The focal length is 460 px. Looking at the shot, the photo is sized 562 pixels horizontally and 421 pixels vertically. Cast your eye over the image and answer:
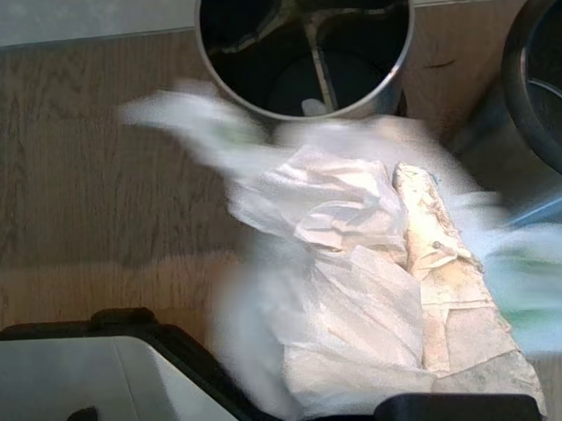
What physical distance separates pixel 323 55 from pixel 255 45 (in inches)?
4.81

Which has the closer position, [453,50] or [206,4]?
[206,4]

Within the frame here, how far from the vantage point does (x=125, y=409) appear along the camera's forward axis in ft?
1.470

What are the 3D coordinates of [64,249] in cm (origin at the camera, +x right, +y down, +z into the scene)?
(-32.5, 5.9, 75.6)

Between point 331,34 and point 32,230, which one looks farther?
point 32,230

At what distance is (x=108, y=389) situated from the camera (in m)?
0.452

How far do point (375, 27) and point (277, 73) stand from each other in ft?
0.662

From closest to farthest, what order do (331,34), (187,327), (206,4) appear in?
(206,4)
(331,34)
(187,327)

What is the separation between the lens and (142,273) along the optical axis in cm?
72.8

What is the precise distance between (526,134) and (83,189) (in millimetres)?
647

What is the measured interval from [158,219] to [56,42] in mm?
342

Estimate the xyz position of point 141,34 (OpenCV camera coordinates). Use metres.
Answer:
(-0.220, -0.283, 0.772)

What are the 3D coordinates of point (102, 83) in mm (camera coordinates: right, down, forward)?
(-279, -202, 775)

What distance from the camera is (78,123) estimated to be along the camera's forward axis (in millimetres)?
775

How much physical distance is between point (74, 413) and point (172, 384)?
94 mm

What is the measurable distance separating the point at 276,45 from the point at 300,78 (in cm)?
8.9

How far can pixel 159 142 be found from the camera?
746 millimetres

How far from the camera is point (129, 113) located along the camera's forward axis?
761mm

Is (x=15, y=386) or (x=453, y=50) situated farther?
(x=453, y=50)

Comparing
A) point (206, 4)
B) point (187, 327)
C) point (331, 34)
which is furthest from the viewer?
point (187, 327)

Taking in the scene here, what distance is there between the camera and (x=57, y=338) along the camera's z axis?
1.526 ft

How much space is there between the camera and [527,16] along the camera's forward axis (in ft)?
1.191

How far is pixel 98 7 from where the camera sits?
79.2 centimetres
